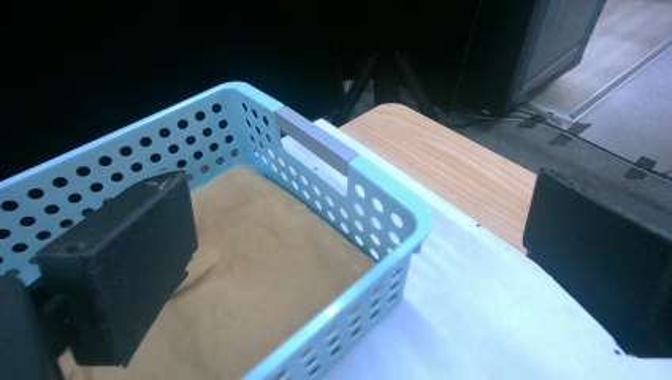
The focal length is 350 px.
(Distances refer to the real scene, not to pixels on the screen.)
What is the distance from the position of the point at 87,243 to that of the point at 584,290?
9.7cm

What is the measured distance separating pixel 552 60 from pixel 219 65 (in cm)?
131.2

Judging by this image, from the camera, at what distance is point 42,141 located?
0.747 metres

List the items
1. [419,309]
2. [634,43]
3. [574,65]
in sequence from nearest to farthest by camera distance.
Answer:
1. [419,309]
2. [574,65]
3. [634,43]

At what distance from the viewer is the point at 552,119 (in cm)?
143.5

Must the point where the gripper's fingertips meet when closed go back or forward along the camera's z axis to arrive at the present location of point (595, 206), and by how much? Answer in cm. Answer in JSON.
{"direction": "back", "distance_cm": 4.1}

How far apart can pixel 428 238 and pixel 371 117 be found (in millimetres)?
194

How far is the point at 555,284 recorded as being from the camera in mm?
228

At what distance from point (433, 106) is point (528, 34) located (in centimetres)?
38.5

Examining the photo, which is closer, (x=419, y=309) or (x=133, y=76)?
(x=419, y=309)

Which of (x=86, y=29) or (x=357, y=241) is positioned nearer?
(x=357, y=241)

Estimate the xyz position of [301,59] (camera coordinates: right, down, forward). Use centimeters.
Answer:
(-11.1, -43.5, 114.5)

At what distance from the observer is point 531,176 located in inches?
12.69

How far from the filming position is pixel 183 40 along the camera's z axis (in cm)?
85.3

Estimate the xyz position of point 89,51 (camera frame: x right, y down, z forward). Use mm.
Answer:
(-523, -295, 727)

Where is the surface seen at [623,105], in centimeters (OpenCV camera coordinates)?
(124.0, -36.4, 147.0)

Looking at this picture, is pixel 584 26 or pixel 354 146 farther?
pixel 584 26

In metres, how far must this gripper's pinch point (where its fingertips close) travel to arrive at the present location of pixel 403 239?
0.085

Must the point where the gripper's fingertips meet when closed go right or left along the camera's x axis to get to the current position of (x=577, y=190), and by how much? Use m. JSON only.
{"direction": "right", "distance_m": 0.045}

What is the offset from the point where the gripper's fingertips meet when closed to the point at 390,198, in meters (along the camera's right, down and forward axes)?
(0.021, -0.002, 0.072)

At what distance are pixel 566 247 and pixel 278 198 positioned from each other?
8.09 inches

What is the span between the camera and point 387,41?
125.0cm

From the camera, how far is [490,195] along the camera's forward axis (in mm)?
309

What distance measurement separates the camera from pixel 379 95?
143.2cm

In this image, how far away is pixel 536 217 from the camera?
0.089 m

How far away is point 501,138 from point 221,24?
1106 mm

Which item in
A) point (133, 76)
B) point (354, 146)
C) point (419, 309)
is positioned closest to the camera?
point (419, 309)
